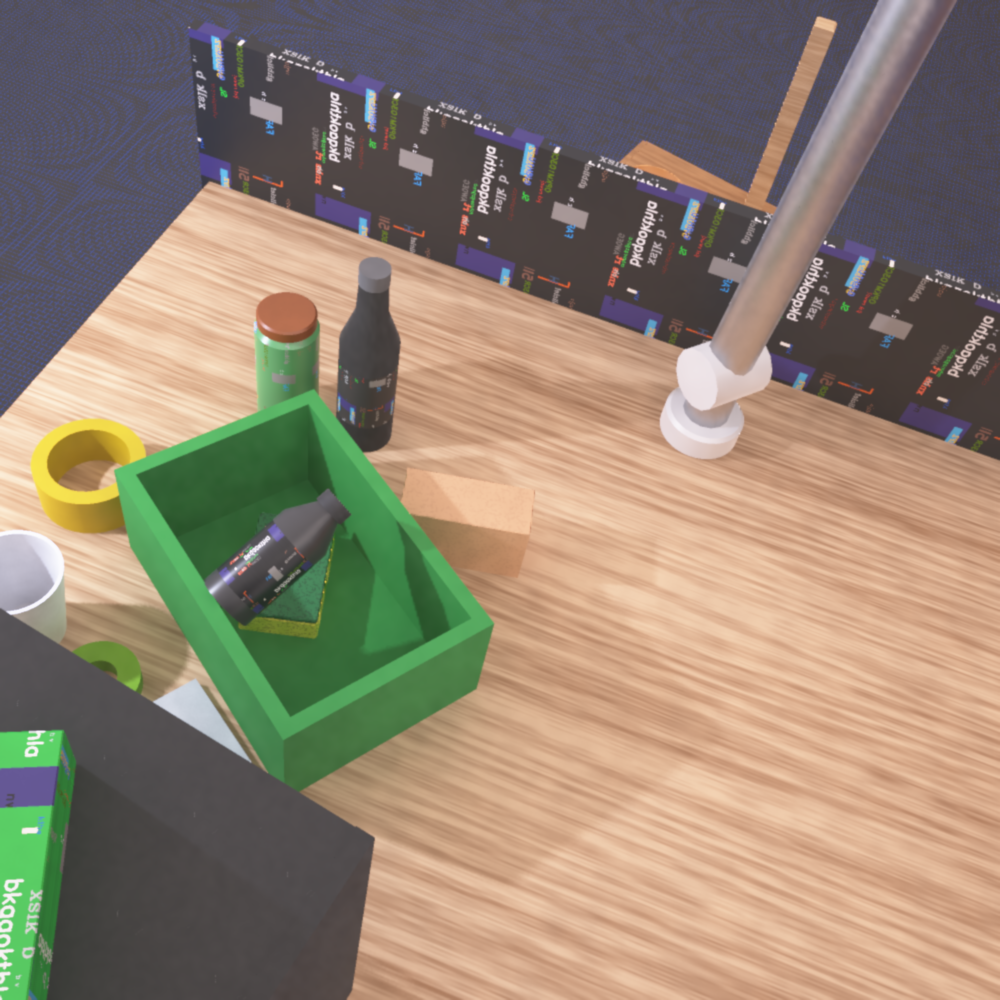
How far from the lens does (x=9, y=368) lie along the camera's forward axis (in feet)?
7.668

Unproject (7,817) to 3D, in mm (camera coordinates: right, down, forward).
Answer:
(-239, 154, 543)

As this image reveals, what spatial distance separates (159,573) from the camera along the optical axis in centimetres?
100.3

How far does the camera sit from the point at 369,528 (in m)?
1.058

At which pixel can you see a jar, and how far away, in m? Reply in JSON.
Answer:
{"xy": [286, 348], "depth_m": 1.078}

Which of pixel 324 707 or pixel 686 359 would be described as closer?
pixel 324 707

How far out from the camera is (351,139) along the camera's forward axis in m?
1.286

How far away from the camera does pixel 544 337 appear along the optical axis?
1327mm

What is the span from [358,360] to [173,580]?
0.274 metres

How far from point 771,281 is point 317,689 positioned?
1.854ft

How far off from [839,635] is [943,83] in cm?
303.4

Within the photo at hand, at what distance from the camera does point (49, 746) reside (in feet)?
1.858

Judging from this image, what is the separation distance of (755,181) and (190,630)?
1.683 meters

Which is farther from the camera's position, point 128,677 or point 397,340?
point 397,340

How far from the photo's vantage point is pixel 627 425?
1262 mm

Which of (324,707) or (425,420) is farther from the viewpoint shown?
(425,420)

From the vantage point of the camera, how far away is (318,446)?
1082 mm

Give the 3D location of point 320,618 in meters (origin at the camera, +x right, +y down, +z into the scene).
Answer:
(-0.169, 0.111, 1.053)
